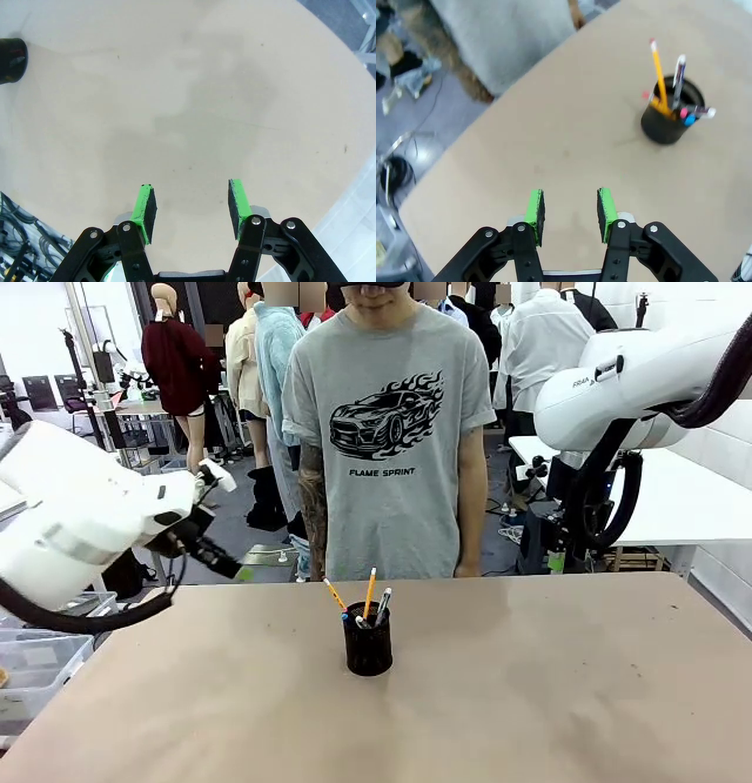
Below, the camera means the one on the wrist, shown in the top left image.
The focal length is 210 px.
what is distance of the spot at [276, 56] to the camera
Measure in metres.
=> 0.264
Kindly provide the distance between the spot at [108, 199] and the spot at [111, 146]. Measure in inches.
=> 3.9
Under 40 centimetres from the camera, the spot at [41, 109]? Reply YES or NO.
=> YES.
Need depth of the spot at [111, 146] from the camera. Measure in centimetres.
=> 31.2
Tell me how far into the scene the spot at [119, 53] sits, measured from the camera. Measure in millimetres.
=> 264
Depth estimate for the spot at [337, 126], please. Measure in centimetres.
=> 29.9
